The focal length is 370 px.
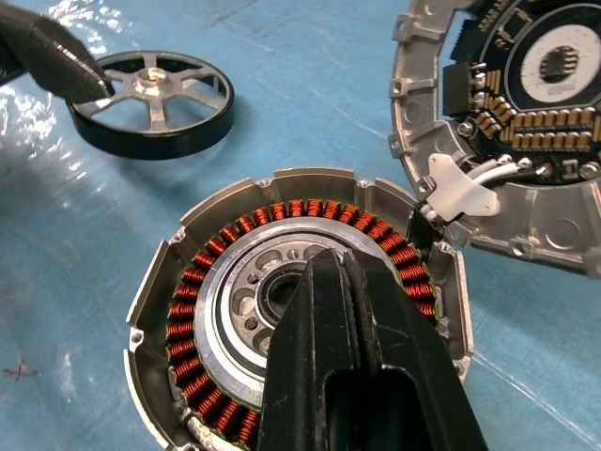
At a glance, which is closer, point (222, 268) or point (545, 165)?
point (545, 165)

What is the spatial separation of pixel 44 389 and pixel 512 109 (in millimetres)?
182

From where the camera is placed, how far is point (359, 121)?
0.201 metres

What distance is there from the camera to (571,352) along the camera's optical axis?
120mm

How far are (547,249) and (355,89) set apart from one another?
6.42 inches

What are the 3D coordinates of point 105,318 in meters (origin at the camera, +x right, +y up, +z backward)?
(-0.080, -0.037, -0.153)

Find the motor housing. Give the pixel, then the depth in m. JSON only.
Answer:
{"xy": [241, 303], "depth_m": 0.110}

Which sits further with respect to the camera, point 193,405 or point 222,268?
point 222,268

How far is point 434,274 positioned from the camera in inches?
4.39

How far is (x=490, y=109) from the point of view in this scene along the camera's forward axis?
0.099 m

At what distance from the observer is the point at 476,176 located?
3.96 inches

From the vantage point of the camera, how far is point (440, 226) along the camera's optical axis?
108 mm

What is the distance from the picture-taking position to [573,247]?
8.1cm

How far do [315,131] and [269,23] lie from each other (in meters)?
0.143

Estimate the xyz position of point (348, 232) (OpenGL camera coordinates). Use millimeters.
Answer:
(17, -1, -120)

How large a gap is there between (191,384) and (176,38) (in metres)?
0.286

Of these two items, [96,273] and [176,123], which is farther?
[176,123]

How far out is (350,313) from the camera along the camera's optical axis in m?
0.070

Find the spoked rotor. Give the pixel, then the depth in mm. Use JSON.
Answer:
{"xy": [152, 102], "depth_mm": 185}
